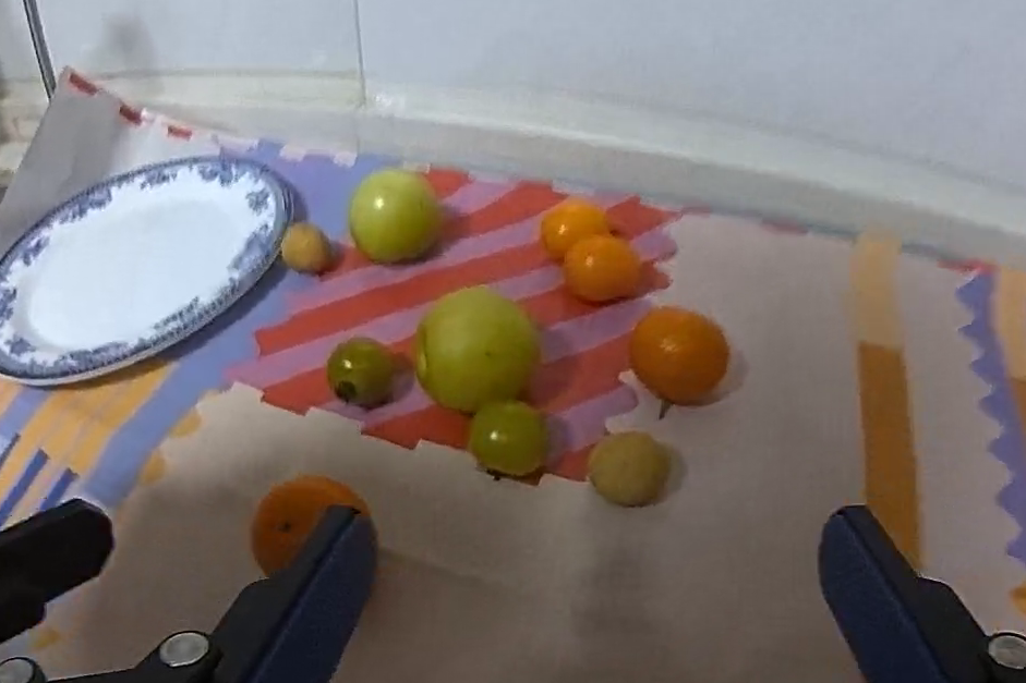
gripper opening for the green apple @ x=475, y=349: 1.8 in.
the green apple @ x=475, y=349 vs the plate @ x=124, y=270 closest: The green apple.
